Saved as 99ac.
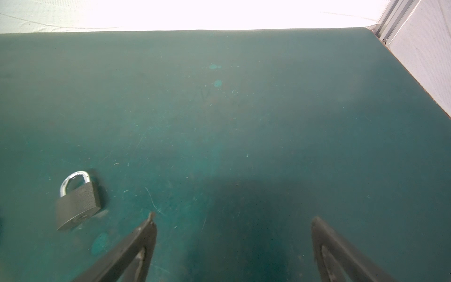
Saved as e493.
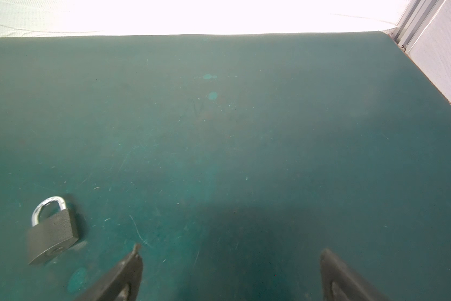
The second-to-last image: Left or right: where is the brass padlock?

left

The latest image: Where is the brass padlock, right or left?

left

